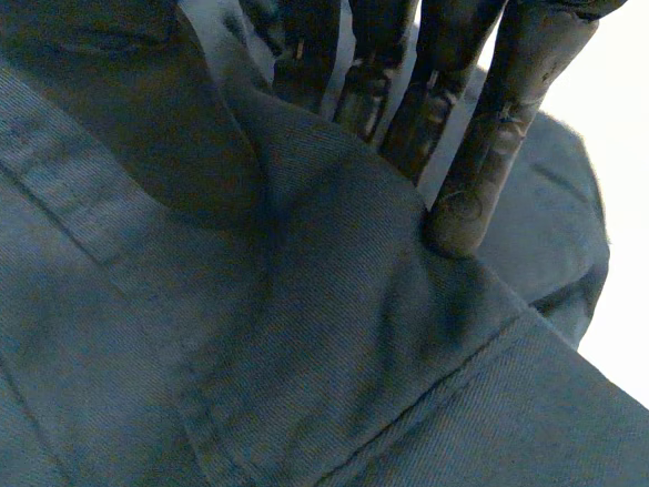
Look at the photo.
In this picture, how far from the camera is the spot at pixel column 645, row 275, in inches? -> It's 21.1 inches away.
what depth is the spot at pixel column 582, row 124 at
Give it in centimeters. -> I'd say 57.6 centimeters.
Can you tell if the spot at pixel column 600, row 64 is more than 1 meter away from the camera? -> No.
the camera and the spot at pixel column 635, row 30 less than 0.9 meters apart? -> Yes.
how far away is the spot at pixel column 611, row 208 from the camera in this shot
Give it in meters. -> The depth is 0.571 meters.
